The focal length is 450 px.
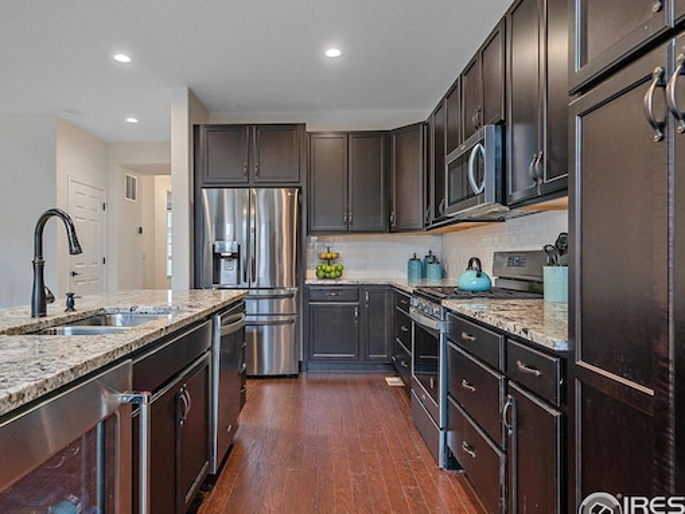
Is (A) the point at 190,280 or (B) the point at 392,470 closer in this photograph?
(B) the point at 392,470

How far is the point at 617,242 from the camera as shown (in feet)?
3.56

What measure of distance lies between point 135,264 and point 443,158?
522cm

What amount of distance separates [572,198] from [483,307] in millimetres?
896

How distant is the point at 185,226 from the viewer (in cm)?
423

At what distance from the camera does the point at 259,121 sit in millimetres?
5031

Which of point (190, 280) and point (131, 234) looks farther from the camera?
point (131, 234)

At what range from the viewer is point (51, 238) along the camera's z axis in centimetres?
513

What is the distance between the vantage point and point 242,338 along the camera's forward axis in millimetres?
2901

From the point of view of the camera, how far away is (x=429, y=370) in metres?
2.66

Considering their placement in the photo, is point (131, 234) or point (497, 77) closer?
point (497, 77)

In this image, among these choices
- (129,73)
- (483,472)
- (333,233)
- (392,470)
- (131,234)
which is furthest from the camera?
(131,234)

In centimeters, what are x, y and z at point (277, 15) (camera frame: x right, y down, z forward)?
(-44, -161, 305)

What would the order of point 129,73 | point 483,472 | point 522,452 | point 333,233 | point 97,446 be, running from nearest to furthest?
point 97,446
point 522,452
point 483,472
point 129,73
point 333,233

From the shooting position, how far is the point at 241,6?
2932 millimetres

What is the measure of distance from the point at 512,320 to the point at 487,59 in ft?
5.77

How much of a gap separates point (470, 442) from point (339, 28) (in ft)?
9.19

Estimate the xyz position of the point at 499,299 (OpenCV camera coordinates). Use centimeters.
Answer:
(84, 23, 247)

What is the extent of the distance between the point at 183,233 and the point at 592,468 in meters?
3.82

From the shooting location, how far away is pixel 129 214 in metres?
6.75

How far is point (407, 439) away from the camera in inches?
110

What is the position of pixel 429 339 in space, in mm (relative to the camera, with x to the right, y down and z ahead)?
(510, 491, 2681)

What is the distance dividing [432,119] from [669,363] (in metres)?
3.48
